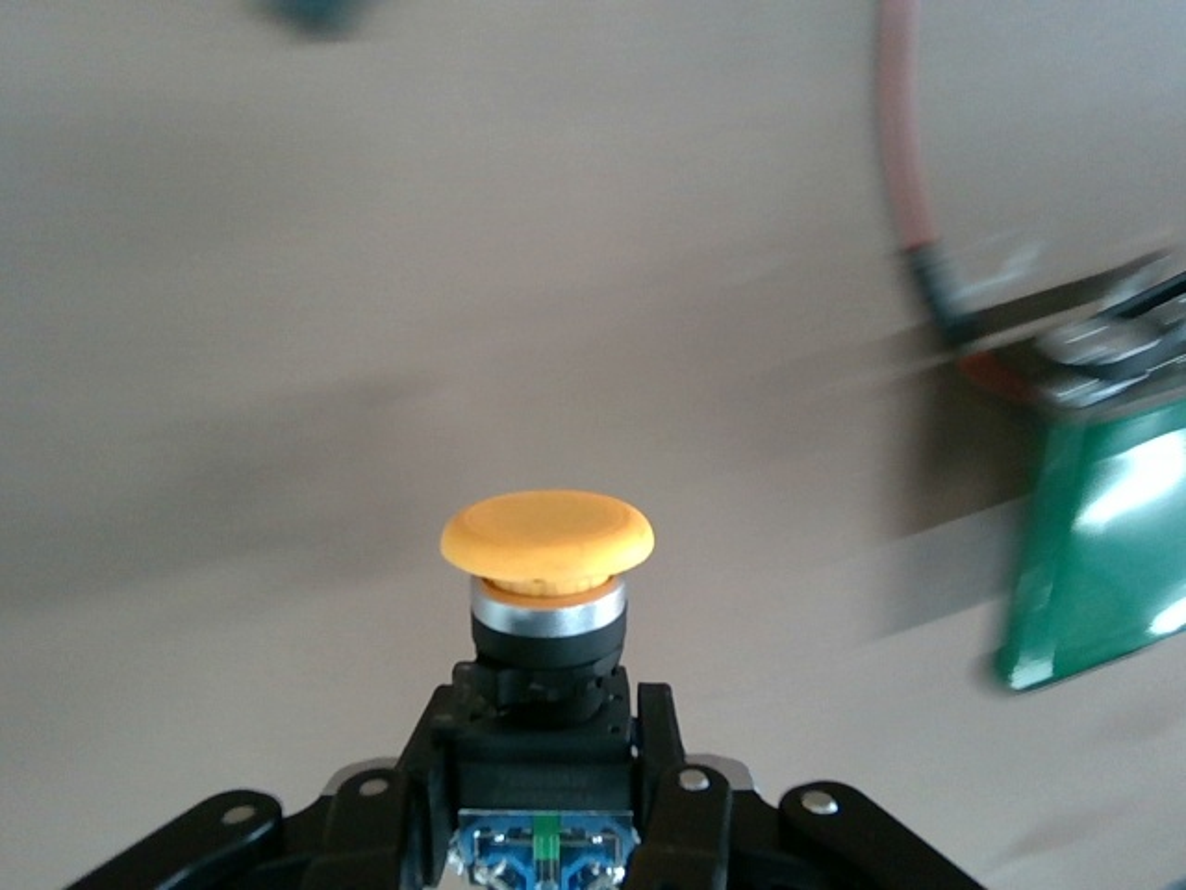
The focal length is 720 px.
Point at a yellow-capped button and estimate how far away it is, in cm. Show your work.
Position in the image: (558, 542)
Endpoints: (441, 543), (653, 543)
Size in pixels = 653 - 441 = 212 px
Actual size ≈ 3.9 cm
Depth = focal length · actual size / size in pixels = 720 · 3.9 / 212 = 13.2 cm
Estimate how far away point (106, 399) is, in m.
0.220
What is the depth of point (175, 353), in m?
0.219
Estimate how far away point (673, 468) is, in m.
0.297
